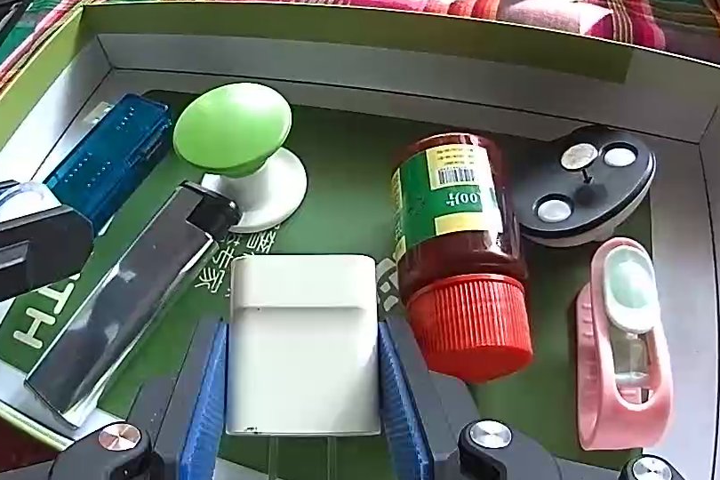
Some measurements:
In the real scene, the pink holder at (613, 419) and the red-capped bottle at (456, 229) are separated by 56 mm, point to point.
From the image, the width of the red-capped bottle at (456, 229) is estimated at 28 mm.
The camera sees the pink holder at (613, 419) at a depth of 96 mm.
